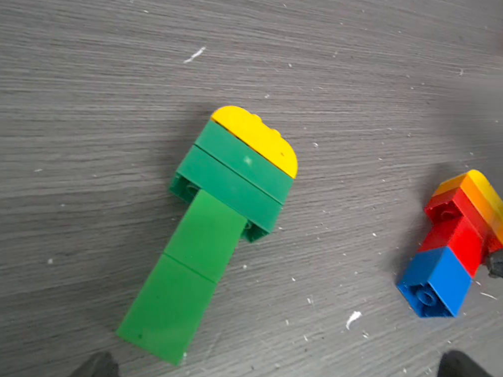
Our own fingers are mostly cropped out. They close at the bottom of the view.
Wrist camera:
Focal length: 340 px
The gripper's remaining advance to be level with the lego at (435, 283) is 5 in.
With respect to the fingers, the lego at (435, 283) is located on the right.
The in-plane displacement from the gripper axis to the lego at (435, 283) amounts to 5 in to the right and 3 in down.
